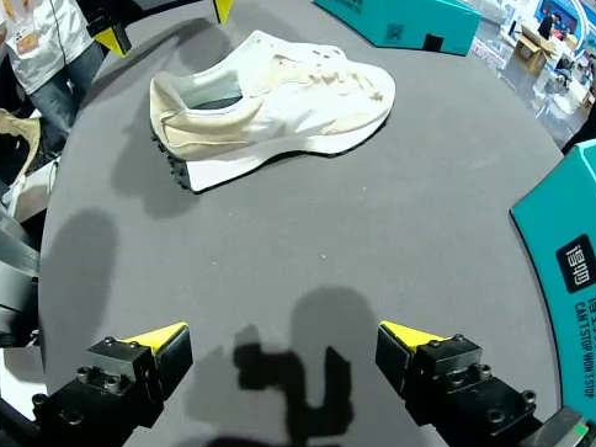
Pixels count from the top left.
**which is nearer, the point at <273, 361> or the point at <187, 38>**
point at <273, 361>

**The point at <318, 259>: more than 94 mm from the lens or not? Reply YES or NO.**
YES

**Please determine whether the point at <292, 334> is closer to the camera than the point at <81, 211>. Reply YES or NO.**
YES

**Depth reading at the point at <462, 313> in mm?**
209

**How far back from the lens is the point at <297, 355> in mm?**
194

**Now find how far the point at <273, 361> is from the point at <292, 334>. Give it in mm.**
28

